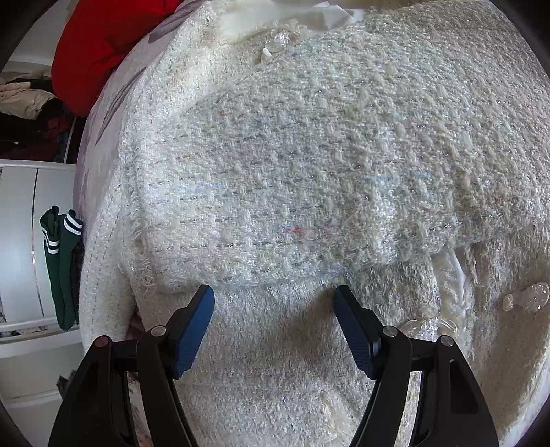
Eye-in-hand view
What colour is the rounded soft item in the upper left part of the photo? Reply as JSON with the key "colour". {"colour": "red"}
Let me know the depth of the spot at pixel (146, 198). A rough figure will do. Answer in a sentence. The spot at pixel (146, 198) sits 0.31 meters from the camera.
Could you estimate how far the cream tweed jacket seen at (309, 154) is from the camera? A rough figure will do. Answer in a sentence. The estimated depth of the cream tweed jacket seen at (309, 154) from the camera is 0.24 meters.
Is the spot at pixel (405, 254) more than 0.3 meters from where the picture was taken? No
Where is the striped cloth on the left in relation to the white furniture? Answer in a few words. Hanging on the front of it
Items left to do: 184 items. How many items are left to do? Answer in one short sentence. There are 184 items left to do.
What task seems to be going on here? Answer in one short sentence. The gripper seems to be handling or folding a textured piece of clothing.
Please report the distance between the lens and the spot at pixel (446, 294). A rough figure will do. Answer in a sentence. The spot at pixel (446, 294) sits 0.19 meters from the camera.
